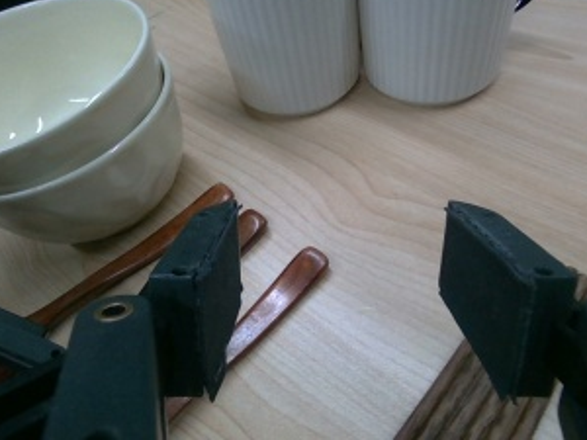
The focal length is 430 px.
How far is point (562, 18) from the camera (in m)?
0.294
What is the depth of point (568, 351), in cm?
6.8
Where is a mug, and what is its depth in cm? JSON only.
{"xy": [282, 12], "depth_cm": 21.3}
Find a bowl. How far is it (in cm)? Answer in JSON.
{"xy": [75, 210], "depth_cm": 18.4}
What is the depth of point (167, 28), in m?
0.382
